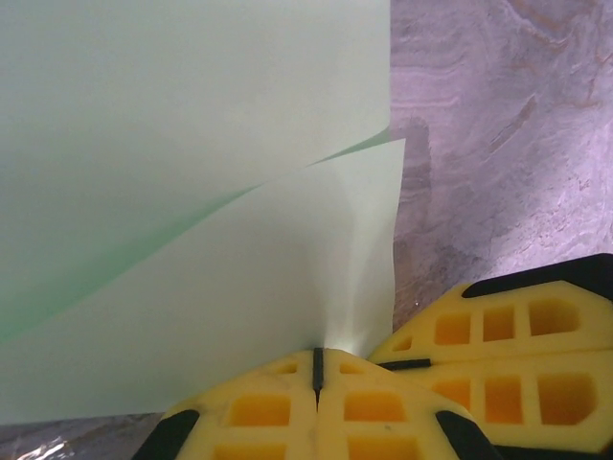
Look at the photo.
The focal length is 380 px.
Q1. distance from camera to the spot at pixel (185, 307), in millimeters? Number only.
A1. 64

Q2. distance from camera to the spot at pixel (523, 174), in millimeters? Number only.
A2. 129

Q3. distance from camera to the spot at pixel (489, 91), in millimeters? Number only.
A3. 98

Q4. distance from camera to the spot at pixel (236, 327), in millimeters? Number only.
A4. 73

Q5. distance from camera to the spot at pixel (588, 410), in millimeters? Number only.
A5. 72

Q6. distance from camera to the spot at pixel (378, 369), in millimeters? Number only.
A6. 77

